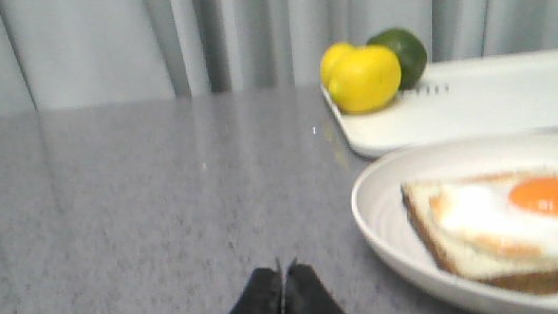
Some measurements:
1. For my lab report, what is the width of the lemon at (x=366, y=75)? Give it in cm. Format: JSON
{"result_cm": 7.3}
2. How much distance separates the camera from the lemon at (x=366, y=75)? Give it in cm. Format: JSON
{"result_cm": 50.1}
